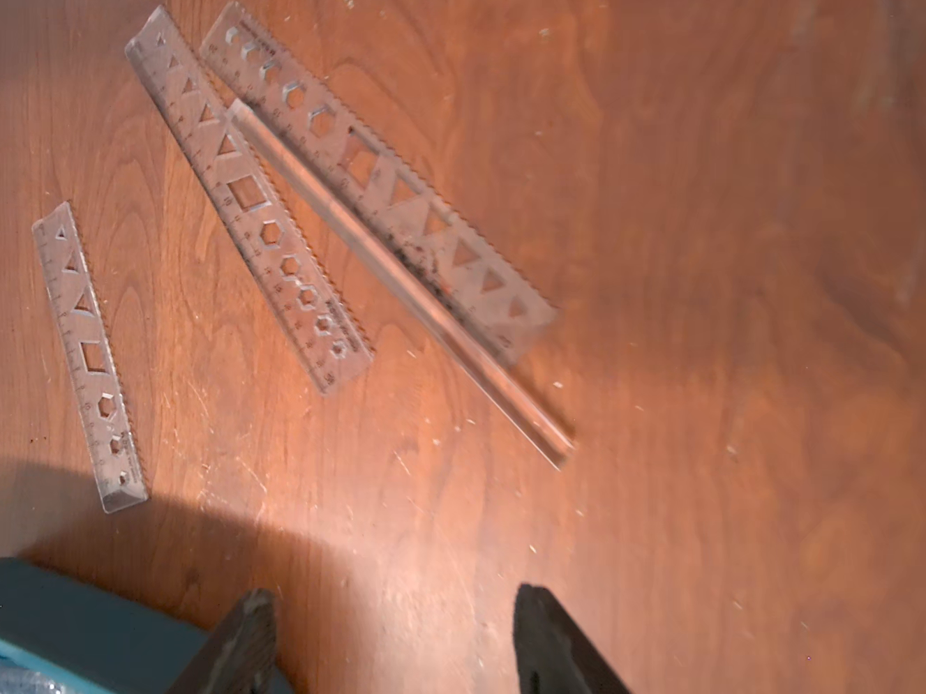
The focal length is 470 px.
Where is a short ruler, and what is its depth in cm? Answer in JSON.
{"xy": [497, 305], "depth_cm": 19.6}
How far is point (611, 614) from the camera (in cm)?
18.5
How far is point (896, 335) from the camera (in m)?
0.160
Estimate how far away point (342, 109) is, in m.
0.214
